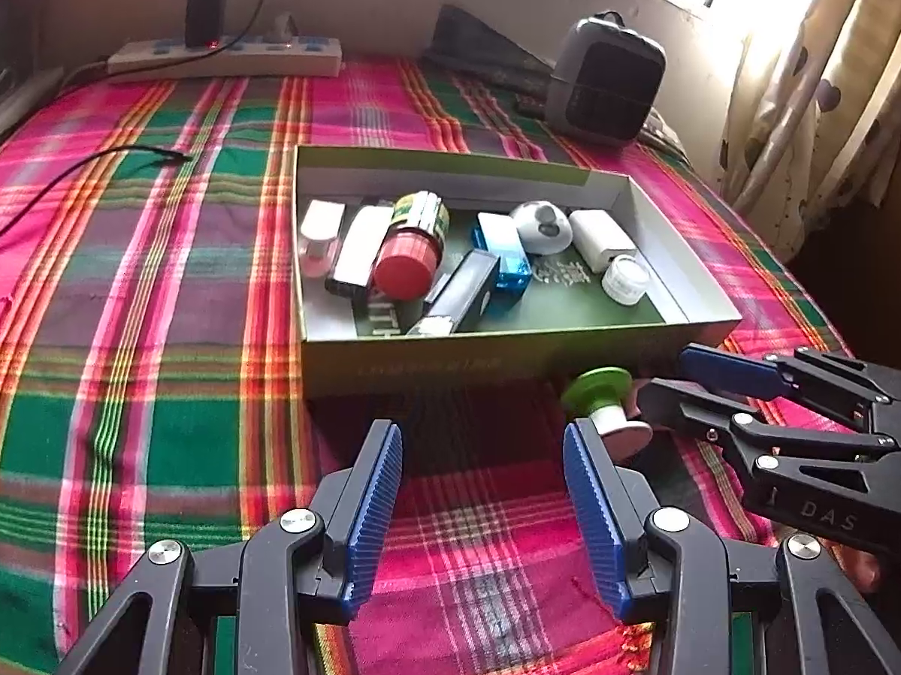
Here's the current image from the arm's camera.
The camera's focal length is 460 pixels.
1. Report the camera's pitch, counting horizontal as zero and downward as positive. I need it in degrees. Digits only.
47
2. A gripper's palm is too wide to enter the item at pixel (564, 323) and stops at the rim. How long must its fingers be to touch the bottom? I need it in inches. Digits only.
1.4
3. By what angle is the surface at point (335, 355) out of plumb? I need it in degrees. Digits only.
1
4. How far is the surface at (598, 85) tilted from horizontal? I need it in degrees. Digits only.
84
